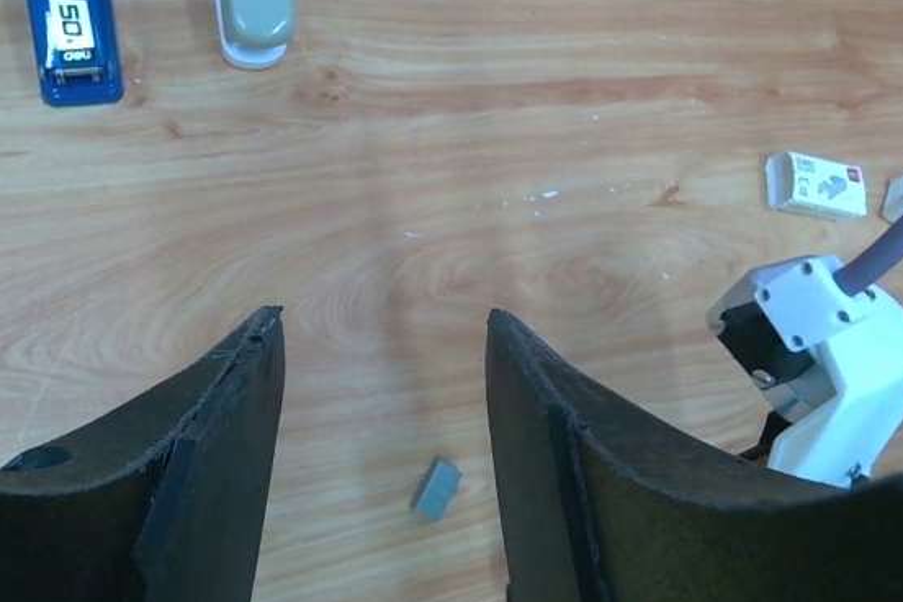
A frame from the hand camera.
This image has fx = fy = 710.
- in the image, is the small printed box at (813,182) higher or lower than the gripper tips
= higher
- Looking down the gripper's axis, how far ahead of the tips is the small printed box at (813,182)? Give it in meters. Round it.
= 0.19
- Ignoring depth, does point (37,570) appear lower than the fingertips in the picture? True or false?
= true
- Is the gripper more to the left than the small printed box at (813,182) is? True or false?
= true
